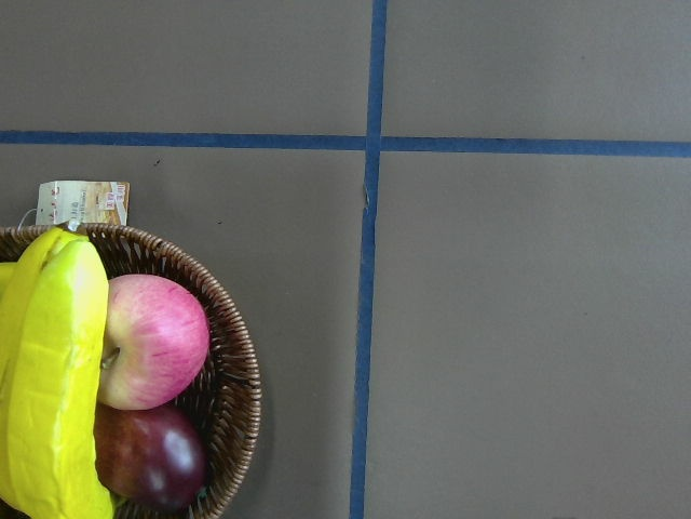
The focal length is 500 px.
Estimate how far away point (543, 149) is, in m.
0.343
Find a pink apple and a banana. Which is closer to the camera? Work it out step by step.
Pink apple: at (157, 324), depth ~ 28.7 cm
Banana: at (54, 305), depth ~ 25.8 cm
Compare the depths: 25.8 < 28.7
Answer: banana
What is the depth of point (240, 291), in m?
0.365
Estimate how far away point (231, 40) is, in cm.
36.4
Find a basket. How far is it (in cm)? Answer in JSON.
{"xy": [221, 402], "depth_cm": 35.4}
